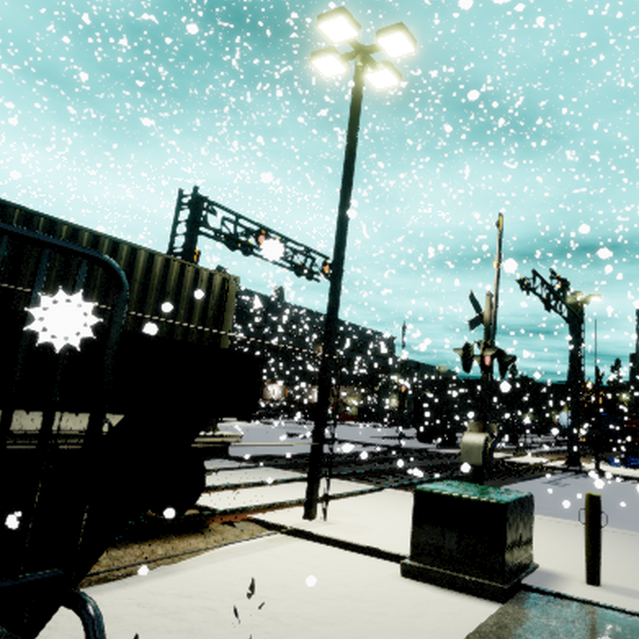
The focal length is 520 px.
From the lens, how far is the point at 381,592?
6616 mm

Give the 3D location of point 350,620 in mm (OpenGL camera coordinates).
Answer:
(376, -3191, -5716)

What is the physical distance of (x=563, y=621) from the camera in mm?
5657

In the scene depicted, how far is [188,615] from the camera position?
18.8ft

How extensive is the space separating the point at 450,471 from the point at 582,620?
1594 centimetres

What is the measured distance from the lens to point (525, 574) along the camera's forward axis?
6.96 metres

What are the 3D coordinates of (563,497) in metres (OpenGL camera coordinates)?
(8.12, -5.91, -16.60)

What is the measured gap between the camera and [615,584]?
6829 mm

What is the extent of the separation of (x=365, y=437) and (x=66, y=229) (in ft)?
108

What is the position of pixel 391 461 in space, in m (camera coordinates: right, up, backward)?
(3.27, -6.17, -22.81)

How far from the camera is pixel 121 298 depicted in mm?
1576

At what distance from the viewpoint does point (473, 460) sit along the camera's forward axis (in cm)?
1161

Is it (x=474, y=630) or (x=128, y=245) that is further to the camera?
(x=128, y=245)

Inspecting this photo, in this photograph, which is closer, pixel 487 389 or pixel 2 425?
pixel 2 425

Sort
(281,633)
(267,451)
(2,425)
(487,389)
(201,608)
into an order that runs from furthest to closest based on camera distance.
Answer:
1. (267,451)
2. (487,389)
3. (201,608)
4. (281,633)
5. (2,425)

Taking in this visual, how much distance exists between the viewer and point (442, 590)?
6.79 meters

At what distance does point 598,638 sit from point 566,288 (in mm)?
21352

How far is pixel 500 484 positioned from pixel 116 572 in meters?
15.2

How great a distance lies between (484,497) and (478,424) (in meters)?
5.69

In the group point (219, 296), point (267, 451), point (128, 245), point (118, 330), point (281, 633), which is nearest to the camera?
point (118, 330)

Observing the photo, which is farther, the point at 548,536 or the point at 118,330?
the point at 548,536

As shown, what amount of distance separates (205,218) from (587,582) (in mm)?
16065

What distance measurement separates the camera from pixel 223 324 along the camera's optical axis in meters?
9.19
